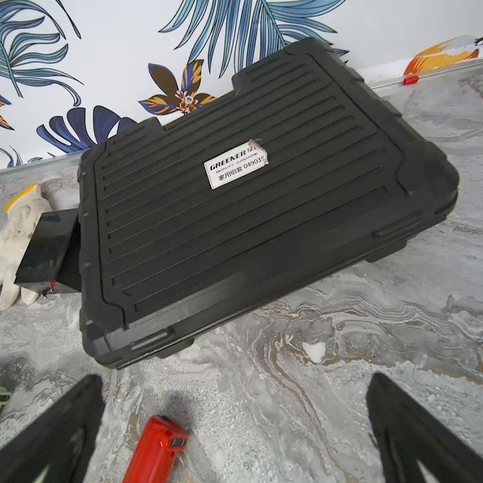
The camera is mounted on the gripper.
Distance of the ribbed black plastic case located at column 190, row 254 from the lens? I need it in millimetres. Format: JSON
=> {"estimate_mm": 254}
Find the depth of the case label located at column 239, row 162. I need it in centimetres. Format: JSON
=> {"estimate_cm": 28.9}
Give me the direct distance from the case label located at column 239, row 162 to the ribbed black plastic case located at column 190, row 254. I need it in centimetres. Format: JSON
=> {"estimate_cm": 10.6}
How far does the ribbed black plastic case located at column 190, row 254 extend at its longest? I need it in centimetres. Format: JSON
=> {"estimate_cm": 34.9}
